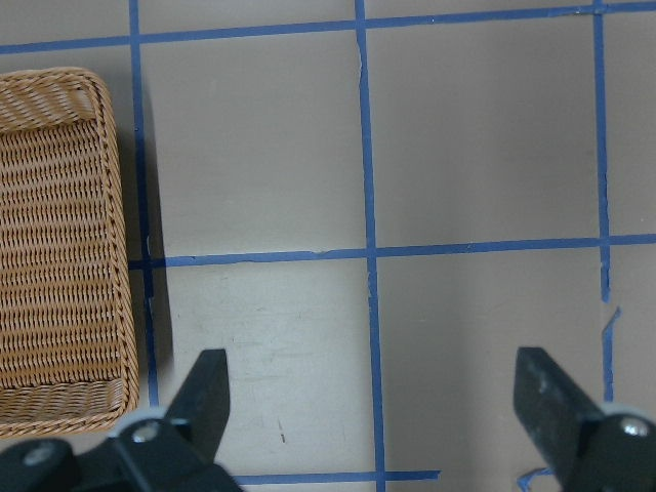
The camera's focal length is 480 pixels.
Q1. Tell me the distance between point 467,363 and point 29,412. Report lengths in cm. Roughly is fine. Format: JSON
A1. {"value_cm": 44}

Q2. In three-dimensional space, how far apart are point 260,41 and point 615,243 (cm)? Roughly is fine. Format: JSON
A2. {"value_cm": 42}

Q3. camera to point 354,108 distance pls
Report lengths in cm. Roughly is fine. Format: JSON
A3. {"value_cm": 49}

Q4. Could you estimate how far point 615,243 is from the camera (cm)? Roughly is fine. Format: JSON
A4. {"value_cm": 48}

Q5. Tell me how far into the scene point 260,41 sits, measured from the camera. Report lengths in cm. Roughly is fine. Format: JSON
A5. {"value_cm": 49}

Q6. If you measured straight from point 257,118 to point 354,108 with a ruler, what would you get (cm)? Roughly is fine. Format: JSON
A6. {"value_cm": 10}

Q7. At what distance from the camera does point 29,412 appear (cm)? Roughly is fine. Format: JSON
A7. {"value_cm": 46}

